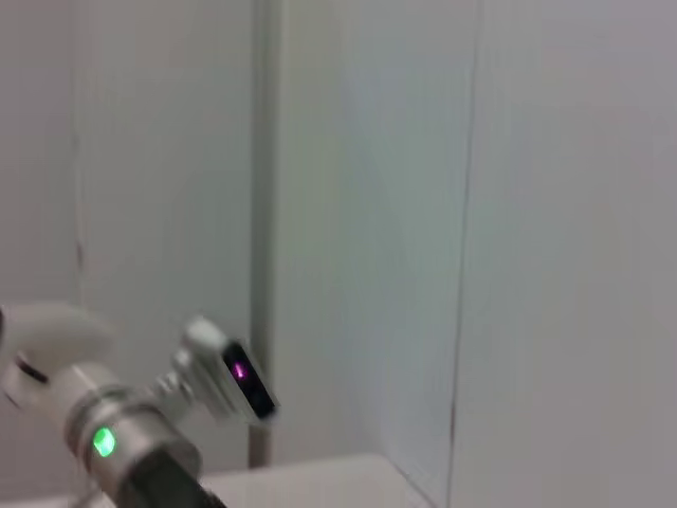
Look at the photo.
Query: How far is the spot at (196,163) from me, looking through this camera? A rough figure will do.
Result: 4 feet
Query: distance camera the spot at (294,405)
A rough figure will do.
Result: 4 feet
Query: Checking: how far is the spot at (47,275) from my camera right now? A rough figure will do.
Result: 4 feet
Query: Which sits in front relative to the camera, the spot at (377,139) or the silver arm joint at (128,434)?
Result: The silver arm joint at (128,434)
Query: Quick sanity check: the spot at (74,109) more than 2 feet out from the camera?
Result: Yes
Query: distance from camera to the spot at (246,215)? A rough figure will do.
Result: 5 feet
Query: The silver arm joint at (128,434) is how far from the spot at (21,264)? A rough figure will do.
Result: 3 feet
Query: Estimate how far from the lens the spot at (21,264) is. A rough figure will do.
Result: 4 feet
